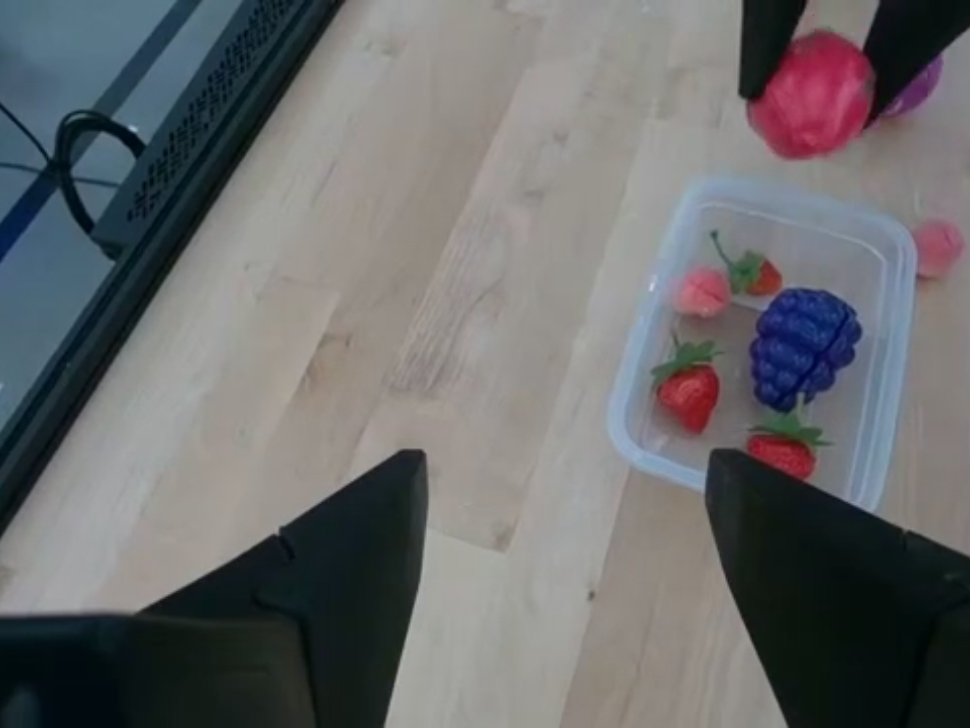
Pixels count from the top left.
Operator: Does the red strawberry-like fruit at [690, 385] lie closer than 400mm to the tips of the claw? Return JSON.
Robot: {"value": true}
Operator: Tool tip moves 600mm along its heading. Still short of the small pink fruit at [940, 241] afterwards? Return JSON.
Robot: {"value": false}
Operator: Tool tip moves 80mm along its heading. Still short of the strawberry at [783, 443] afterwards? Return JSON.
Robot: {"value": true}
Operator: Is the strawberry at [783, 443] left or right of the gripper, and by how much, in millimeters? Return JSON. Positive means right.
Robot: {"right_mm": 119}
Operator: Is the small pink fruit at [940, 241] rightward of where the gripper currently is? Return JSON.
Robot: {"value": true}
